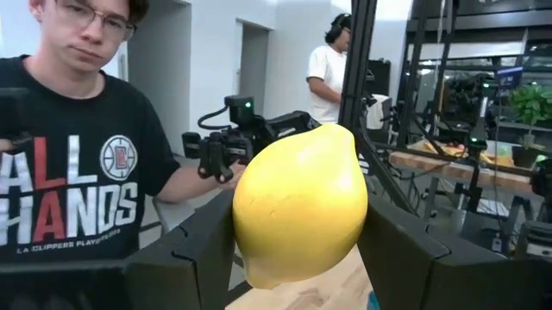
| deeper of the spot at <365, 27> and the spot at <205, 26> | The spot at <205, 26>. |
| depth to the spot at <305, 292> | 43.1 cm. |
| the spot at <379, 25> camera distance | 404.1 cm. |
